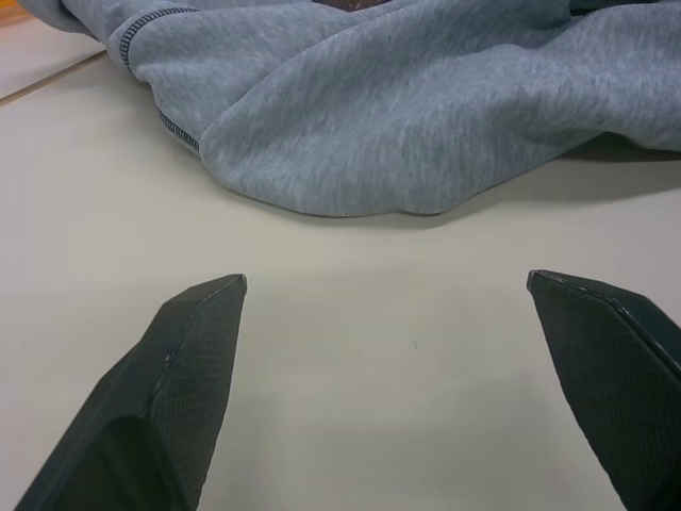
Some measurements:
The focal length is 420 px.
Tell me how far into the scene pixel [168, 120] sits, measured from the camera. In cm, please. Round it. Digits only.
18

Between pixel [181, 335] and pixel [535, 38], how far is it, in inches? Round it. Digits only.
7

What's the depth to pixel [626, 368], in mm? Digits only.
68

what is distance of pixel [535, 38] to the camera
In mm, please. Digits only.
175

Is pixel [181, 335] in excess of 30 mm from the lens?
Yes.

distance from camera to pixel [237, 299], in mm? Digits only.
98

